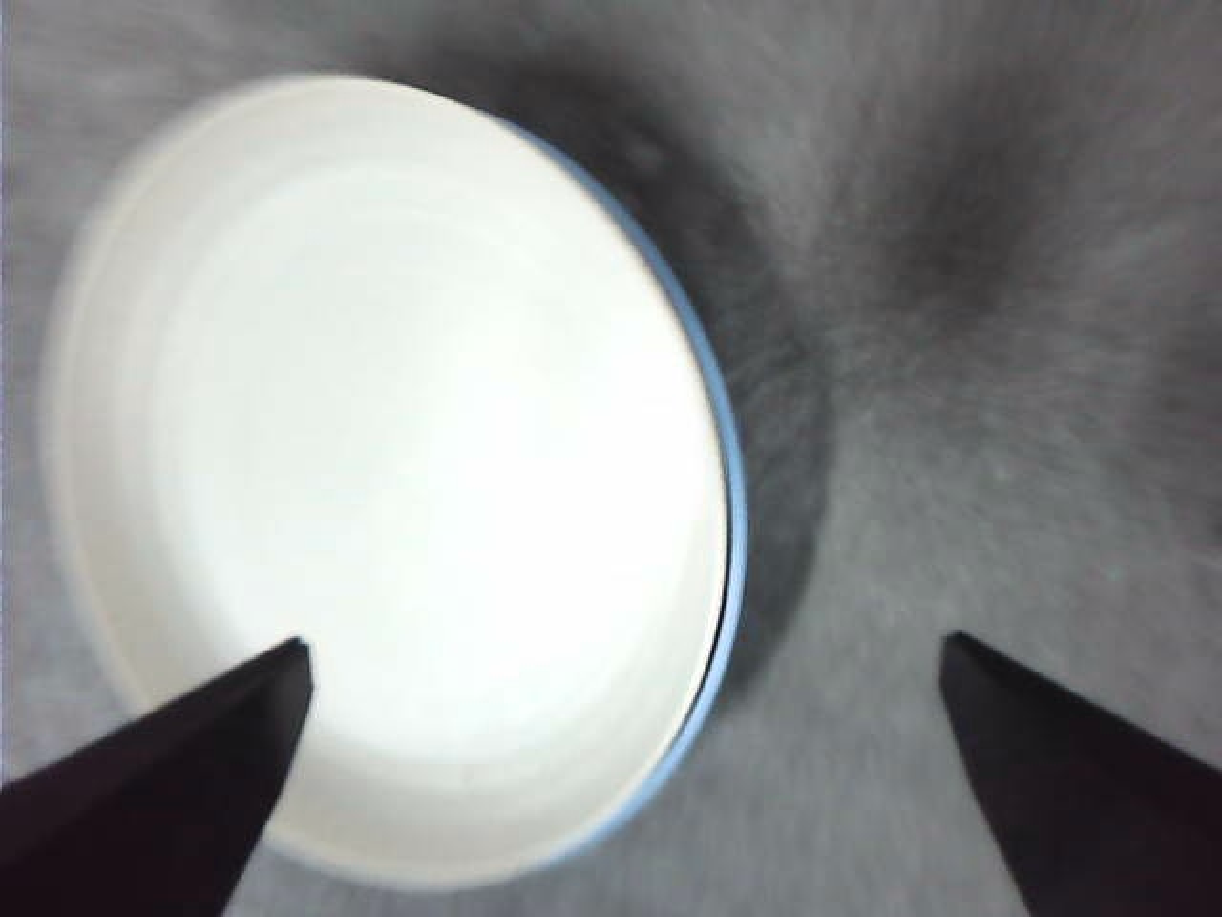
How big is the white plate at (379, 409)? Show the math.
Real size ≈ 19.8 cm
Edge pixels: (234, 94), (541, 862)
Apparent size = sqrt((541 - 234)^2 + (862 - 94)^2) = 827 px
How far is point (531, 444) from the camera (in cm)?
21.2
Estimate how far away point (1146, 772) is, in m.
0.083
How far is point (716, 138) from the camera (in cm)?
19.2
